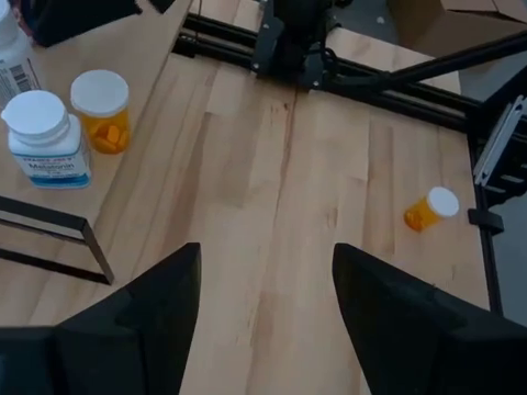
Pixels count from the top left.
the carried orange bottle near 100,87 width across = 0.037 m
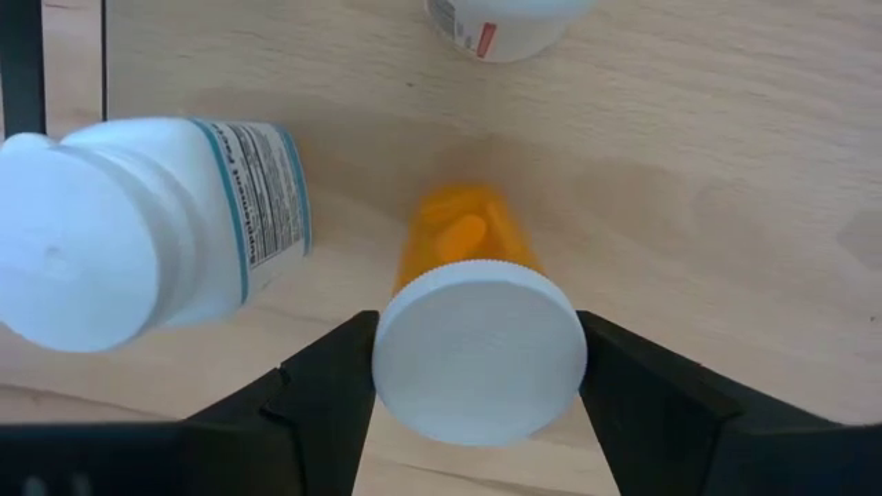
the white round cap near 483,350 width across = 0.043 m
